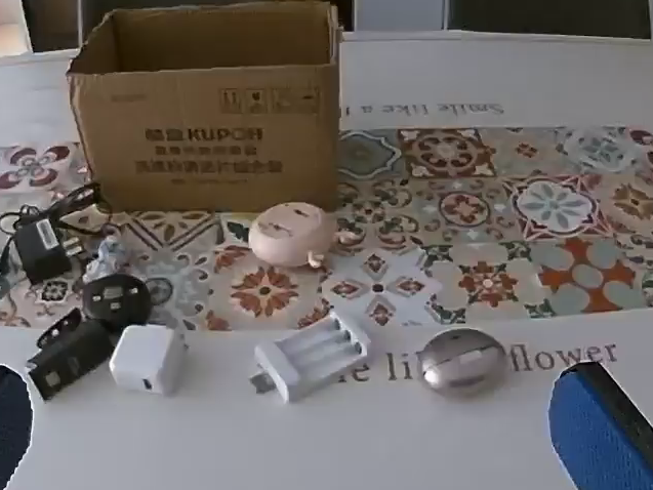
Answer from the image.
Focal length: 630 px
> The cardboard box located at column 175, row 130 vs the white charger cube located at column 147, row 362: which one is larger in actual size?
the cardboard box
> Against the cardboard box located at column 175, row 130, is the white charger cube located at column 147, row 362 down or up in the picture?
down
